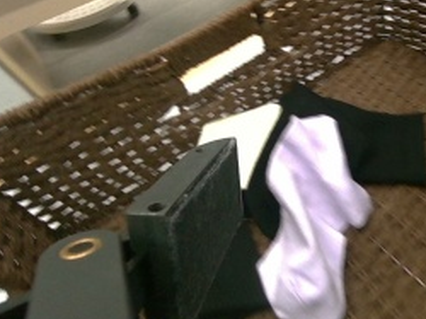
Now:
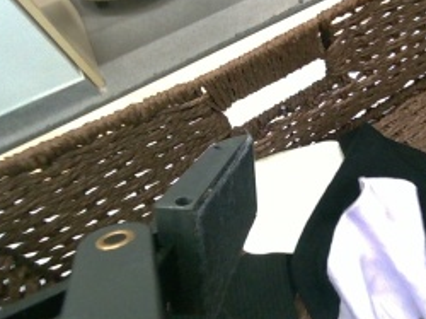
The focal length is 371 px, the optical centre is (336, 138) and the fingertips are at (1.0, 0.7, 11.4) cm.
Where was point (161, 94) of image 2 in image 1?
[128, 61]
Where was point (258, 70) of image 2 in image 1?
[206, 43]
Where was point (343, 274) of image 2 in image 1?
[282, 189]
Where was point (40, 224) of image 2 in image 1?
[32, 172]
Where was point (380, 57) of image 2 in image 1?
[308, 34]
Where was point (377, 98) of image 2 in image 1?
[311, 70]
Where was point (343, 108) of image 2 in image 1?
[281, 77]
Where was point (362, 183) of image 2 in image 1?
[293, 121]
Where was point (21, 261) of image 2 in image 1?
[16, 207]
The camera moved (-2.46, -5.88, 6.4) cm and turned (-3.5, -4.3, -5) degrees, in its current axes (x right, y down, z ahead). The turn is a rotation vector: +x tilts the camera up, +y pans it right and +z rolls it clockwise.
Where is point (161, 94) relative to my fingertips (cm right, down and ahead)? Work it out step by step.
In image 1: (128, 61)
Lens distortion: small
Without the rotation = (128, 61) rotated by (3.5, 4.3, 5) degrees = (168, 24)
Parallax in y = 24 - 94 = -70 px
Pixels from centre = 24 - 138 = -114 px
Depth = (focal length * move down - pixels from centre * move ahead) / parallax = (371 * (-5.88) - (-114) * 6.4) / (-70) = (-2181.48 - (-729.6)) / (-70) = -1451.88 / (-70) = 20.7 cm
Right of the camera = (x - centre x) * depth / focal length = (161 - 336) * 20.7 / 371 = -9.8 cm
Down from the camera = (y - centre y) * depth / focal length = (94 - 138) * 20.7 / 371 = -2.5 cm
Offset = (right, down, depth) - fingertips = (-9.8, -2.5, 20.7) - (1.0, 0.7, 11.4) = (-10.8, -3.2, 9.3) cm
Would closing now pinch that exact spot? no
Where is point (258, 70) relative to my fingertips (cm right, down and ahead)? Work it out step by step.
In image 1: (206, 43)
Lens distortion: small
Without the rotation = (206, 43) rotated by (3.5, 4.3, 5) degrees = (244, 11)
Parallax in y = 11 - 70 = -59 px
Pixels from centre = 11 - 138 = -127 px
Depth = (focal length * move down - pixels from centre * move ahead) / parallax = (371 * (-5.88) - (-127) * 6.4) / (-59) = (-2181.48 - (-812.8)) / (-59) = -1368.68 / (-59) = 23.2 cm
Right of the camera = (x - centre x) * depth / focal length = (258 - 336) * 23.2 / 371 = -4.9 cm
Down from the camera = (y - centre y) * depth / focal length = (70 - 138) * 23.2 / 371 = -4.3 cm
Offset = (right, down, depth) - fingertips = (-4.9, -4.3, 23.2) - (1.0, 0.7, 11.4) = (-5.9, -5.0, 11.8) cm
Would closing now pinch that exact spot? no
